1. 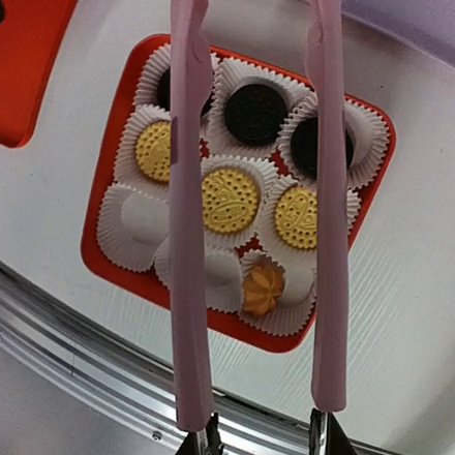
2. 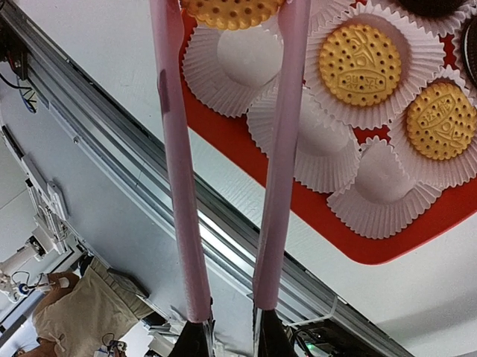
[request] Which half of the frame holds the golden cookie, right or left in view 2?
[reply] Right
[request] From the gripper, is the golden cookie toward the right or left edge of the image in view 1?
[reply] Left
